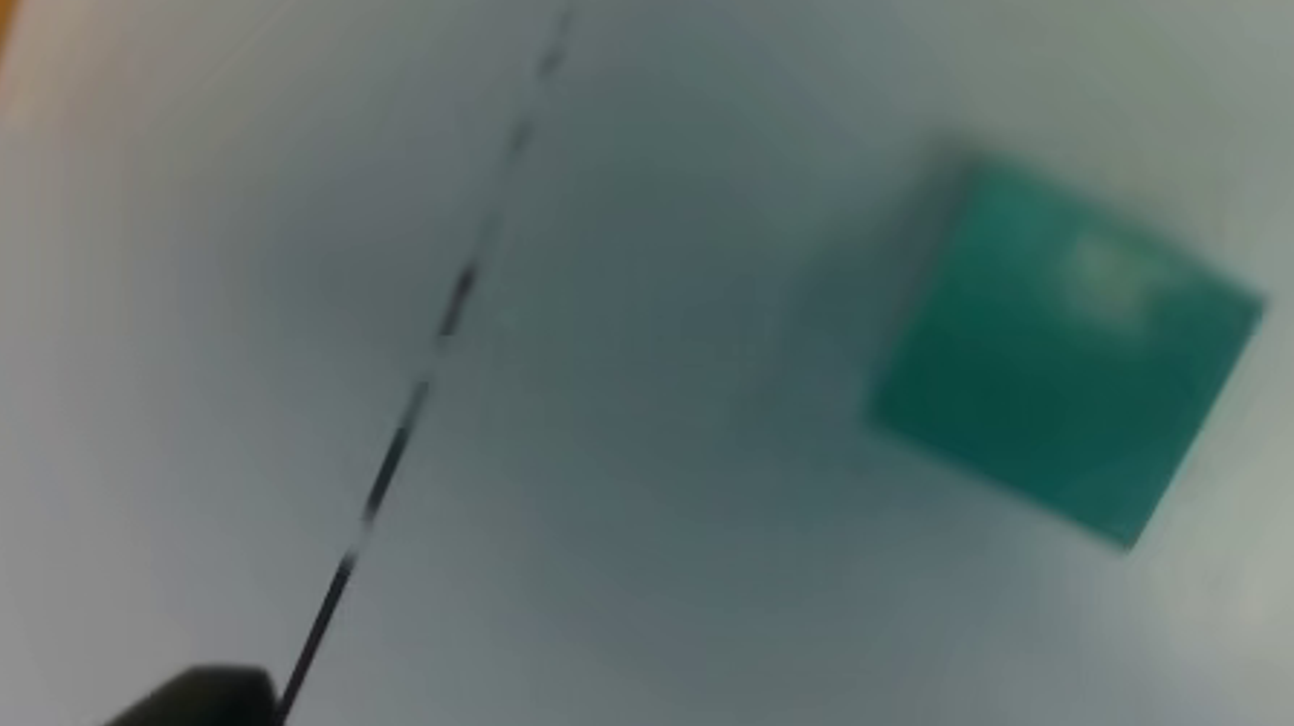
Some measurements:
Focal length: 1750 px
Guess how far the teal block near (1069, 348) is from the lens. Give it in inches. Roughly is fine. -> 10
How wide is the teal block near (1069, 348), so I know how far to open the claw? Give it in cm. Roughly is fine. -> 4
